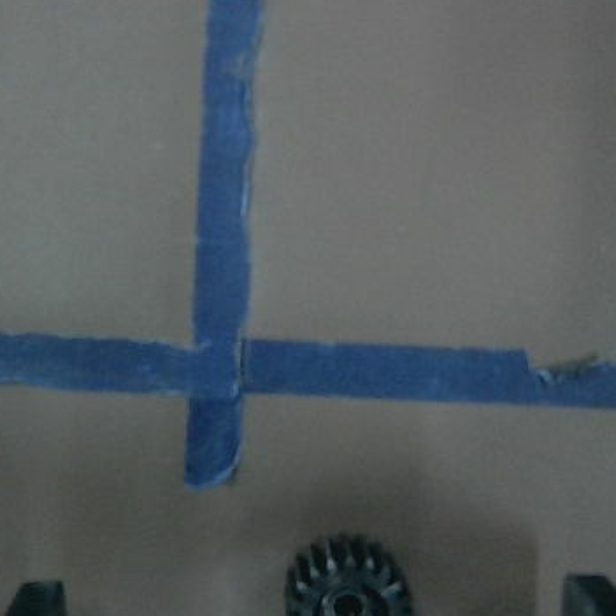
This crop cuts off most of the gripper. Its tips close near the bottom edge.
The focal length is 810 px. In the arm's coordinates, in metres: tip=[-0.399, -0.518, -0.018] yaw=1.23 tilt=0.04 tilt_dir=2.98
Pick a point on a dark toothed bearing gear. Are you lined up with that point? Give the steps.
Dark toothed bearing gear: at (350, 606)
Spot straight below the gripper: (308, 595)
Offset right in the image ~ 0.006 m
Offset up in the image ~ 0.004 m
Image right, in the arm's axes = (cos(yaw), sin(yaw)) = (cos(1.23), sin(1.23)) = (0.334, 0.942)
Image up, in the arm's axes = (-sin(yaw), cos(yaw)) = (-0.942, 0.334)
Move = offset right * image right + offset up * image up = 0.006 * (0.334, 0.942) + 0.004 * (-0.942, 0.334) = (-0.002, 0.007) m
Goal = tip + move = (-0.399, -0.518) + (-0.002, 0.007) = (-0.401, -0.511) m
Distance to move = sqrt((-0.002)**2 + 0.007**2) = 0.007 m
Lined up (within 0.02 m)? 0.007 < 0.02, so yes
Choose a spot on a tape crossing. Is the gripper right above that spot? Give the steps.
Tape crossing: at (220, 362)
Spot straight below the gripper: (308, 595)
Offset right in the image ~ -0.016 m
Offset up in the image ~ 0.048 m
Image right, in the arm's axes = (cos(yaw), sin(yaw)) = (cos(1.23), sin(1.23)) = (0.334, 0.942)
Image up, in the arm's axes = (-sin(yaw), cos(yaw)) = (-0.942, 0.334)
Move = offset right * image right + offset up * image up = -0.016 * (0.334, 0.942) + 0.048 * (-0.942, 0.334) = (-0.051, 0.001) m
Goal = tip + move = (-0.399, -0.518) + (-0.051, 0.001) = (-0.450, -0.517) m
Distance to move = sqrt((-0.051)**2 + 0.001**2) = 0.051 m
Lined up (within 0.02 m)? 0.051 >= 0.02, so no
